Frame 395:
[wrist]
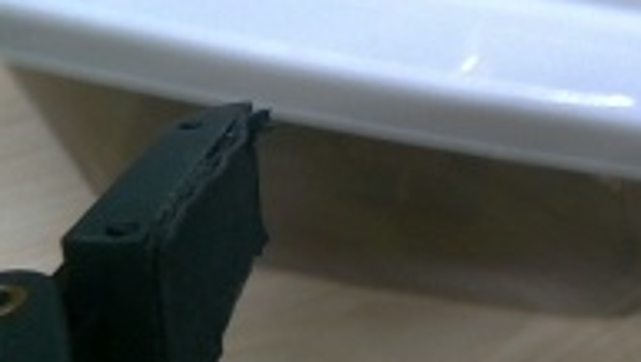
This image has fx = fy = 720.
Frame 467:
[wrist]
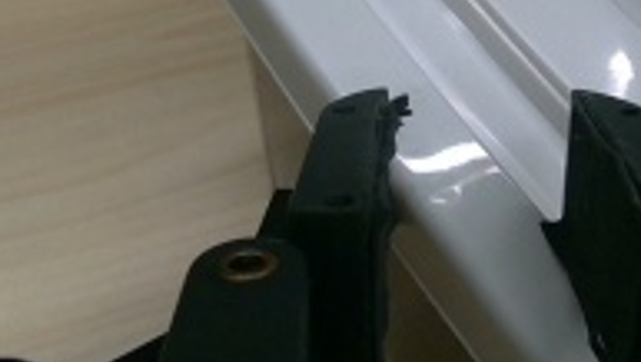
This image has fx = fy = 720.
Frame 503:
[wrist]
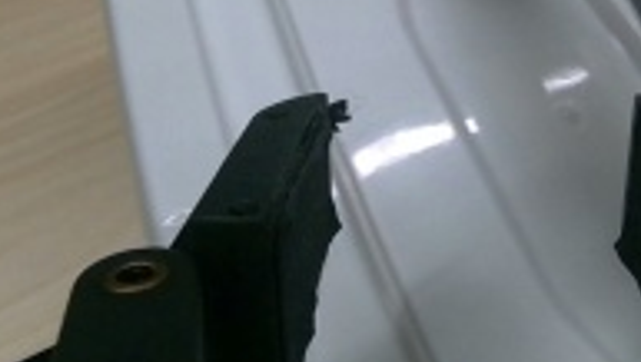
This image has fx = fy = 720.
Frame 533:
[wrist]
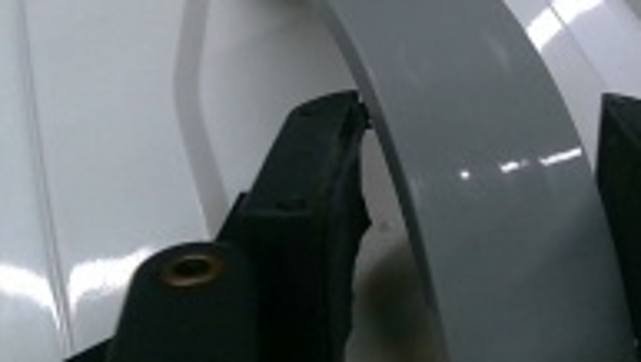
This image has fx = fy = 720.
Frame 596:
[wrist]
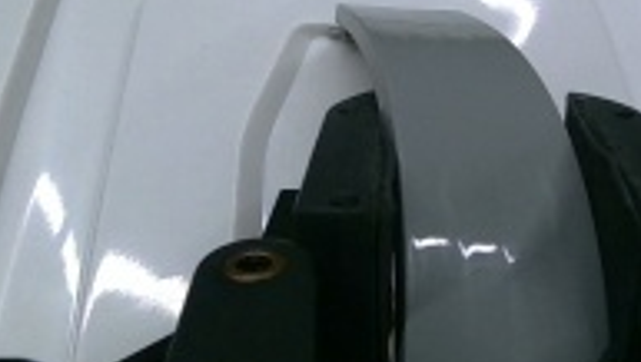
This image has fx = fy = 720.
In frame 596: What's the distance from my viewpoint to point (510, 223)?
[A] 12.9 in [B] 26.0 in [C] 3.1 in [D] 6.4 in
[C]
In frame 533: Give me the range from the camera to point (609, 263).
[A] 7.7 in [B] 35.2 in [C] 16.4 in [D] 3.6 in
[D]
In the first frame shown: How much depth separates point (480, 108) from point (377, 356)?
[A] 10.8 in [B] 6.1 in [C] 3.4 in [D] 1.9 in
[C]
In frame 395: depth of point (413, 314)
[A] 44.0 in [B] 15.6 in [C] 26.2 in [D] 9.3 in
[D]
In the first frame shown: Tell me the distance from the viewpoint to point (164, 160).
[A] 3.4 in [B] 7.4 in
[A]
